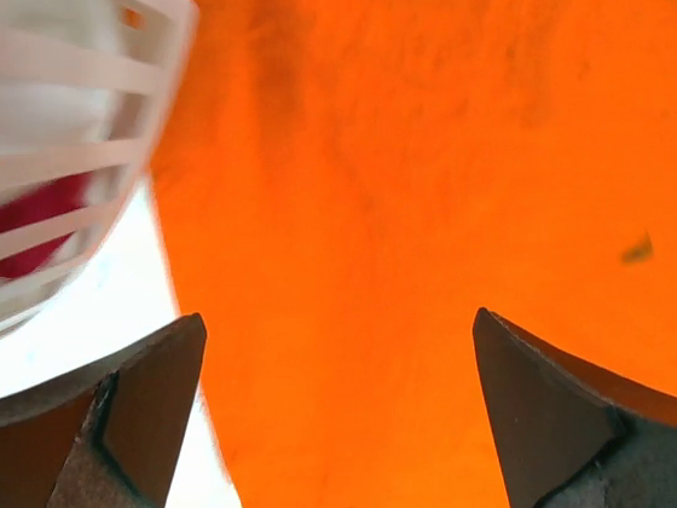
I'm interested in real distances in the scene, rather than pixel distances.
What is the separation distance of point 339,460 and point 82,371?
0.265 metres

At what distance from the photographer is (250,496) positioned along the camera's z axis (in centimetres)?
33.0

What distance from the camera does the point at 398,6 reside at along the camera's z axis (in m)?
0.242

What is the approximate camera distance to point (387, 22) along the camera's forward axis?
0.800 ft

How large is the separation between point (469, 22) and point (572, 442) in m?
0.226

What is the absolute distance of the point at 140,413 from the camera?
101 millimetres

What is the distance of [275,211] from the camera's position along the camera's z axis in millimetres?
269

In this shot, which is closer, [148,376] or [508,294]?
[148,376]

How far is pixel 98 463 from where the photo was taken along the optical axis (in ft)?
0.276

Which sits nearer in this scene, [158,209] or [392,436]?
[158,209]

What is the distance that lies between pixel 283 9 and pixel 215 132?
7.1 cm

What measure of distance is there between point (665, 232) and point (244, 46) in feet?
0.895

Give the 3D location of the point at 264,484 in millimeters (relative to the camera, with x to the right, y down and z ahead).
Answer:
(-52, 162, 327)

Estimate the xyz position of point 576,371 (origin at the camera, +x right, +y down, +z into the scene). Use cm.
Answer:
(4.7, 2.3, 9.2)

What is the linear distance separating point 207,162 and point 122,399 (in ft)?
0.607

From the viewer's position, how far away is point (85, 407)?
0.263ft

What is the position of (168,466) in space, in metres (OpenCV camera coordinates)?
(-0.043, 0.054, 0.118)

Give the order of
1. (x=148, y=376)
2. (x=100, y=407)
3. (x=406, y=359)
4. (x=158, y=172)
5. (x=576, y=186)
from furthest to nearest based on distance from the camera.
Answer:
(x=406, y=359) → (x=576, y=186) → (x=158, y=172) → (x=148, y=376) → (x=100, y=407)

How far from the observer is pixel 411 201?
0.274 m

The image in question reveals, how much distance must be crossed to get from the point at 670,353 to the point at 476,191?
18.7 cm

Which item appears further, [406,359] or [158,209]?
[406,359]

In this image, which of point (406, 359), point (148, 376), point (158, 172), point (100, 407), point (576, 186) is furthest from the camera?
point (406, 359)

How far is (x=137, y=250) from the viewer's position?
0.271m
